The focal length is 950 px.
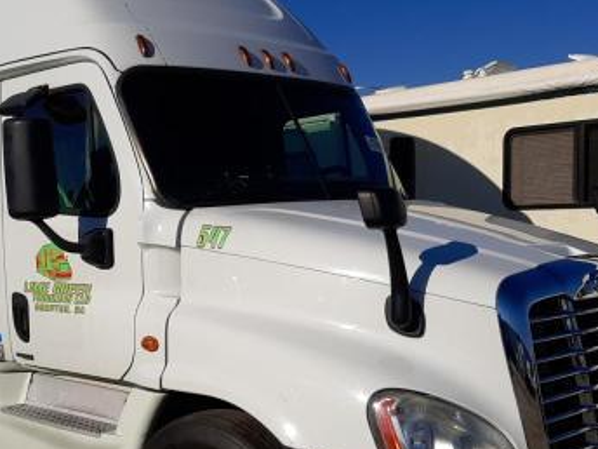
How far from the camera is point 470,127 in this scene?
816 centimetres

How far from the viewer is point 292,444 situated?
3.52 meters

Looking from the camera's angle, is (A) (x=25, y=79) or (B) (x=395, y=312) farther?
(A) (x=25, y=79)

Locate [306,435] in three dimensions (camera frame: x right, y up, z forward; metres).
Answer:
(0.03, -0.78, 3.50)

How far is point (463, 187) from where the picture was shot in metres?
8.24

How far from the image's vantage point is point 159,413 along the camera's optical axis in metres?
4.11

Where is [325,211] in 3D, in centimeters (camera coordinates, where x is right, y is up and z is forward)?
(12, 6, 430)

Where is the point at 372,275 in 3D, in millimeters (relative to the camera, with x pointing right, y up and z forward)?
(283, -199, 3706)

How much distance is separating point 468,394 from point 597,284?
91 cm

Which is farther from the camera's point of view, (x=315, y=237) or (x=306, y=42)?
(x=306, y=42)

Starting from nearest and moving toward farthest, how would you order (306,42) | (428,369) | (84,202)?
(428,369), (84,202), (306,42)

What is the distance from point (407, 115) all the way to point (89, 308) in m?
4.84

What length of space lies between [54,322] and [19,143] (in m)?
0.94

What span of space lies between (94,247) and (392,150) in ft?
11.0

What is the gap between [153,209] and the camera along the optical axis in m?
4.16

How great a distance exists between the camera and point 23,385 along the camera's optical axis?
487 cm

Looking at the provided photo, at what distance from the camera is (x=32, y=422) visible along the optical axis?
4.59 meters

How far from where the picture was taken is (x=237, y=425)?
374 cm

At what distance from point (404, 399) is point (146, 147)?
1.67 meters

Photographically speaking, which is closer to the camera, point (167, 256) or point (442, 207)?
point (167, 256)

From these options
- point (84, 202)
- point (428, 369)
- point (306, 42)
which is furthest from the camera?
point (306, 42)

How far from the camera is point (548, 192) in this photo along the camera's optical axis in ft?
25.6

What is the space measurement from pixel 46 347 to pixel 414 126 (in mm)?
4785
